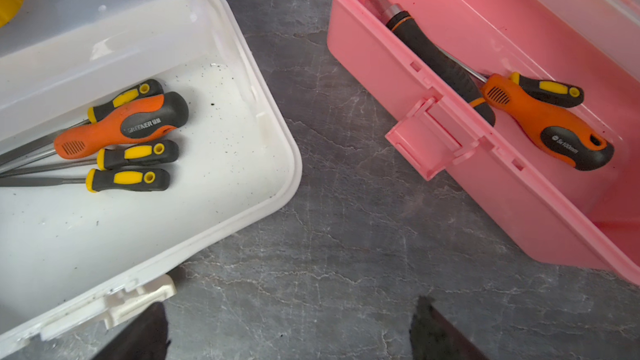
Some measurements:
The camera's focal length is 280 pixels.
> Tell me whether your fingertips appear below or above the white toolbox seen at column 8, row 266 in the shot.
Below.
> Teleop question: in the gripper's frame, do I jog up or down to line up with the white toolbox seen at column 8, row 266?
Down.
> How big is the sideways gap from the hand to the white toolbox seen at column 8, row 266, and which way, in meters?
Left by 0.210 m.
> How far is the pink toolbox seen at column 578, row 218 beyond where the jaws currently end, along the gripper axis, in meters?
Roughly 0.066 m.
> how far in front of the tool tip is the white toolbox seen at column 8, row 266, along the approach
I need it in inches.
Roughly 3.6 in.
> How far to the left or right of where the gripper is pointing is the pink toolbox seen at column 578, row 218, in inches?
Right by 6.4 in.
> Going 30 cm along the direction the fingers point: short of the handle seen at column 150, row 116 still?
No.
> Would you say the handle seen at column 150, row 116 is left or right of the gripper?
Left.
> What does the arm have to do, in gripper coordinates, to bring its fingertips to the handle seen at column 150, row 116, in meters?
Left by 0.104 m; up by 0.022 m; forward by 0.141 m.
